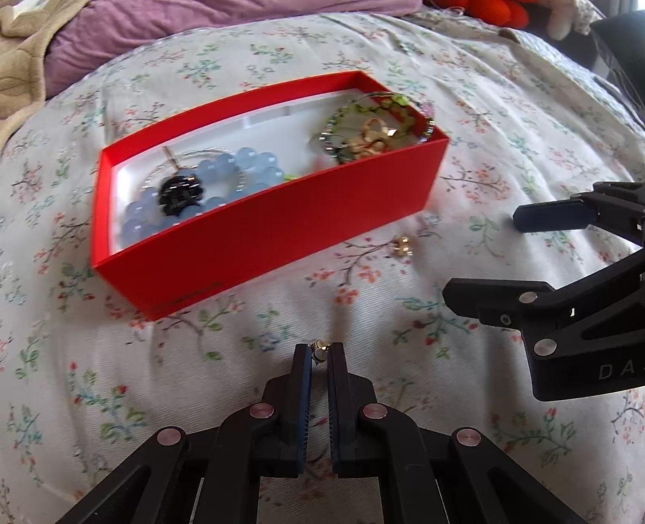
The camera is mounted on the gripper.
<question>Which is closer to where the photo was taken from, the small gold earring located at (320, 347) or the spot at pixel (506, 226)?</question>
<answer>The small gold earring located at (320, 347).</answer>
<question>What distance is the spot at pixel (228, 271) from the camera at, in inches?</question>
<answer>Around 5.4 in.</answer>
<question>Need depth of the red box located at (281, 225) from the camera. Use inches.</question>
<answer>Around 5.1 in.</answer>
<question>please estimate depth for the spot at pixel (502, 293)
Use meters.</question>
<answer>Around 0.102 m.</answer>
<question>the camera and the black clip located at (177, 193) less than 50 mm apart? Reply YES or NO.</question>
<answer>NO.</answer>
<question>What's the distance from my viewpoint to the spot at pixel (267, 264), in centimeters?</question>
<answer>Around 14.6 cm.</answer>
